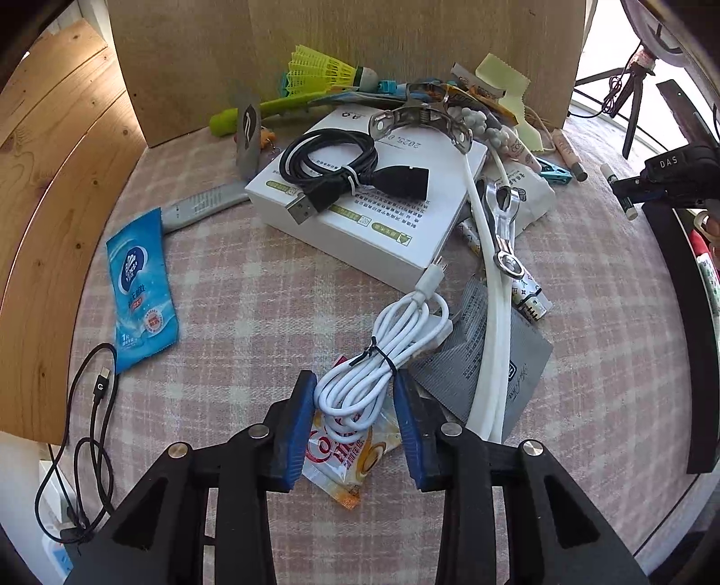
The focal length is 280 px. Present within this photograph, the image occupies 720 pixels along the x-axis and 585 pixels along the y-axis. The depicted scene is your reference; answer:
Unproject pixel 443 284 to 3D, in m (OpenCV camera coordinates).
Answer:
(0.053, -0.013, 0.161)

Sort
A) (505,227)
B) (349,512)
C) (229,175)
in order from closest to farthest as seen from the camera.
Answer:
(349,512), (505,227), (229,175)

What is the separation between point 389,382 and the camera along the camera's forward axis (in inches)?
4.67

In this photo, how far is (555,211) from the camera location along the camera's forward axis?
18.3 centimetres

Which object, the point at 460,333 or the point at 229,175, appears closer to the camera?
the point at 460,333

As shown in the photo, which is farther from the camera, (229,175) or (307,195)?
(229,175)

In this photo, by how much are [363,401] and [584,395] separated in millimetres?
153

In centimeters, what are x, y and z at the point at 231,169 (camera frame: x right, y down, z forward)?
(-11.1, -12.1, 20.7)

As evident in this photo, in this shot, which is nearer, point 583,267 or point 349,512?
point 349,512

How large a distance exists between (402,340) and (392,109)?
0.188 meters

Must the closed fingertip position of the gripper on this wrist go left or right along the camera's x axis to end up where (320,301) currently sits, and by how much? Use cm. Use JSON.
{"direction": "left", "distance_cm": 2.0}

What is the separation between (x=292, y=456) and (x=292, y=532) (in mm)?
92

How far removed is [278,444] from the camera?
72mm

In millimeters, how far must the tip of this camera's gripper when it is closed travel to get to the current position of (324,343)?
30

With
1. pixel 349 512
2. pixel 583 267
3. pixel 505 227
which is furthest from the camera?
pixel 583 267

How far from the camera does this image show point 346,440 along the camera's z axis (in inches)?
4.52

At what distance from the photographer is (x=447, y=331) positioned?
0.425 ft

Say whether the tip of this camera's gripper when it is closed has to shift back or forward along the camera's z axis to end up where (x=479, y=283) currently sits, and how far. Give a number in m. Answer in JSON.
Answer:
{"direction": "forward", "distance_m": 0.019}

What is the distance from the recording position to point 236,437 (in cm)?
7.1

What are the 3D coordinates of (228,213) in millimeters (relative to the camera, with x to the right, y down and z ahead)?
(-97, -70, 187)

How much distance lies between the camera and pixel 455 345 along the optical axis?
0.435ft

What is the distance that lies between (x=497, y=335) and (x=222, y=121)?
11.75 inches

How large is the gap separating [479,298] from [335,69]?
0.726ft

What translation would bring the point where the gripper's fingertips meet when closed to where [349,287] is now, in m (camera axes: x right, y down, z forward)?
(-0.003, -0.045, 0.031)

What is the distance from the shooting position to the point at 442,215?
0.135 metres

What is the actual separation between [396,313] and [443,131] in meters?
0.130

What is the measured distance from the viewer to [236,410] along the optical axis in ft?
0.451
